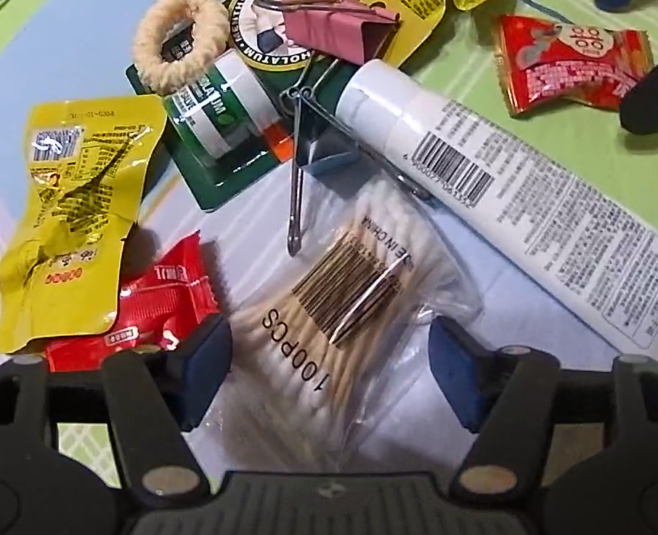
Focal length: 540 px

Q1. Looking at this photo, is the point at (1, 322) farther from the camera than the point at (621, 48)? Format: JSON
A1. {"answer": true}

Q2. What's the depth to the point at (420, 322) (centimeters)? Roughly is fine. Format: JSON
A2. {"answer_cm": 17}

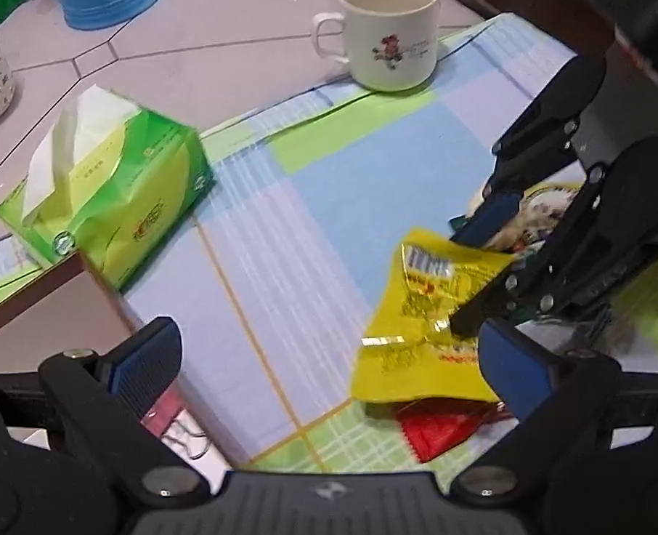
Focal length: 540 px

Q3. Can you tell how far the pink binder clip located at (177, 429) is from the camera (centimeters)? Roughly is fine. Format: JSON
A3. {"answer_cm": 31}

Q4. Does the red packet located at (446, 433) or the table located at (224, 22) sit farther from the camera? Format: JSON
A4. {"answer": "table"}

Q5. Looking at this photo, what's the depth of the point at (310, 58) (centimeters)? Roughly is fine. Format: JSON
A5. {"answer_cm": 48}

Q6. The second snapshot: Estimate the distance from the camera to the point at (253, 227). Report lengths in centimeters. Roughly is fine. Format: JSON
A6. {"answer_cm": 38}

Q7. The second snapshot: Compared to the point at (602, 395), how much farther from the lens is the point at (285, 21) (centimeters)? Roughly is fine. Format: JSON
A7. {"answer_cm": 43}

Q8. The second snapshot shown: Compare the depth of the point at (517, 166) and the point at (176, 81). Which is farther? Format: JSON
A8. {"answer": "point at (176, 81)"}

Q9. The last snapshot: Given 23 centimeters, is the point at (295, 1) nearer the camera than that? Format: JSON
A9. {"answer": false}

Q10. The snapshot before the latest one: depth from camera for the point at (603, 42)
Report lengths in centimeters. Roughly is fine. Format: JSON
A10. {"answer_cm": 17}

